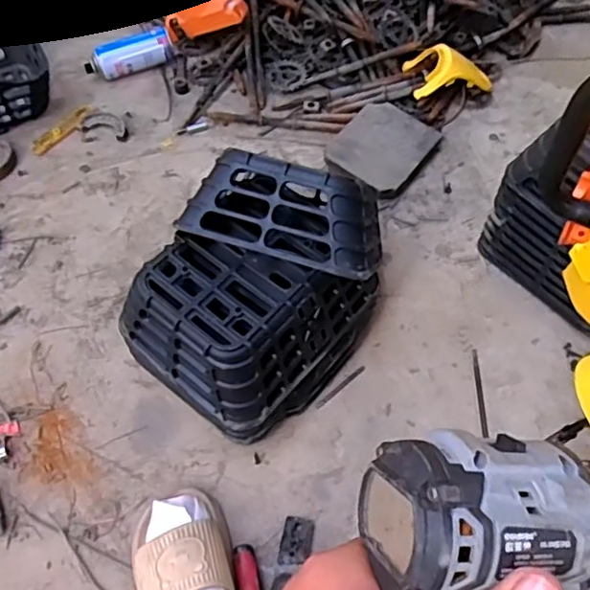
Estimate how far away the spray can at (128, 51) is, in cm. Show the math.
Edge pixels: (85, 69), (170, 42)
Real span ≈ 19.2 cm
Span in pixels = √((170 - 85)² + (69 - 42)²) = 89 px
Focal length ≈ 610 px
Depth = focal length · real span / span in pixels = 610 · 19.2 / 89 = 131.6 cm
